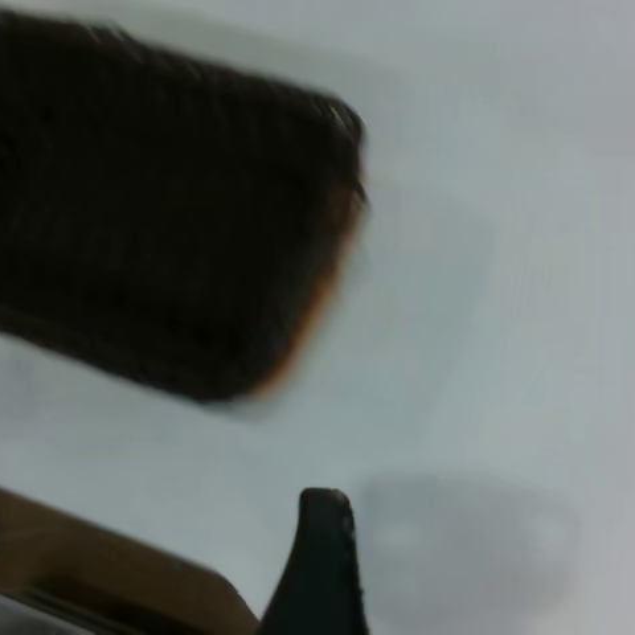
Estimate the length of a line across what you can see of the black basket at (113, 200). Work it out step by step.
True size ≈ 21.1 cm
Edge pixels: (53, 351), (163, 49)
Apparent size = √((163 - 53)² + (351 - 49)²) = 321 px
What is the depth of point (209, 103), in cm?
54.6
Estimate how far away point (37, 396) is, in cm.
60.7
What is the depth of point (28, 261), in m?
0.610
